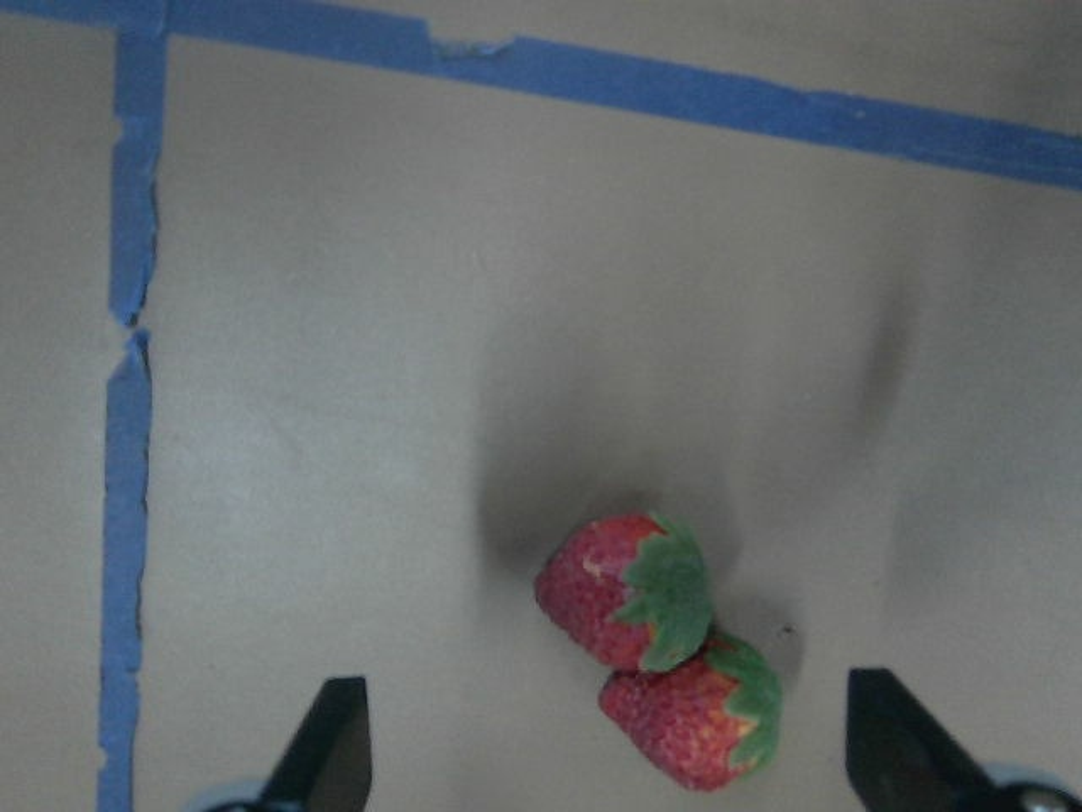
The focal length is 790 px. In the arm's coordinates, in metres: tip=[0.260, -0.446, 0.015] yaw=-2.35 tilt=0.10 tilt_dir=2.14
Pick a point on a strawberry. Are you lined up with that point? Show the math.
Strawberry: pixel (626, 587)
Going straight down, the gripper lands at: (598, 639)
Offset right in the image: about 0.004 m
Offset up in the image: about 0.026 m
Image right, in the arm's axes = (cos(yaw), sin(yaw)) = (cos(-2.35), sin(-2.35)) = (-0.703, -0.711)
Image up, in the arm's axes = (-sin(yaw), cos(yaw)) = (0.711, -0.703)
Move = offset right * image right + offset up * image up = 0.004 * (-0.703, -0.711) + 0.026 * (0.711, -0.703) = (0.016, -0.021) m
Goal = tip + move = (0.260, -0.446) + (0.016, -0.021) = (0.276, -0.467) m
Distance to move = sqrt(0.016^2 + (-0.021)^2) = 0.026 m
Lined up (within 0.02 m)? 0.026 >= 0.02, so no
